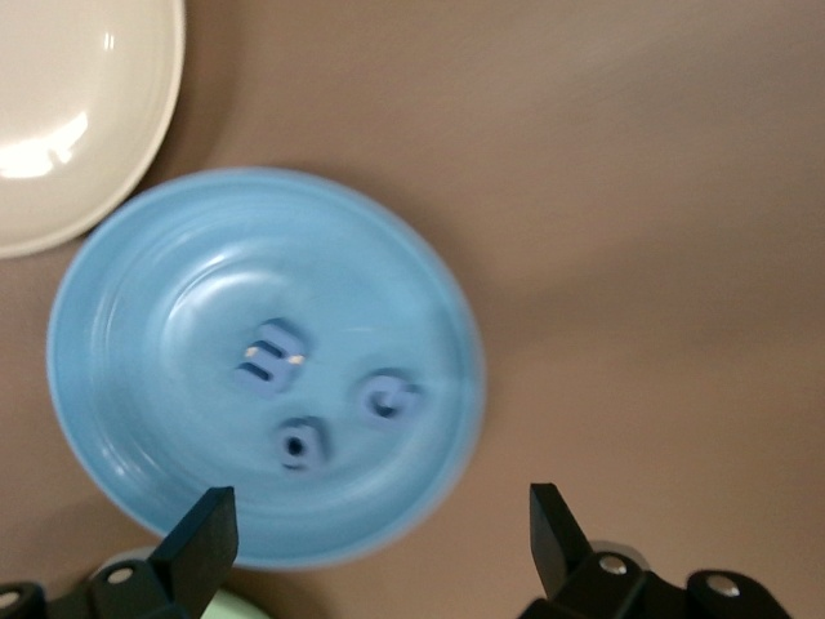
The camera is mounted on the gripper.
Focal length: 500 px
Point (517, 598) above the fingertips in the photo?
no
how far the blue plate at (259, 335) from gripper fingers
4.6 inches
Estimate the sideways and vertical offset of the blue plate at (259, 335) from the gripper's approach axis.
2.6 inches left, 1.5 inches up
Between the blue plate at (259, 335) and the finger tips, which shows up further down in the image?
the finger tips
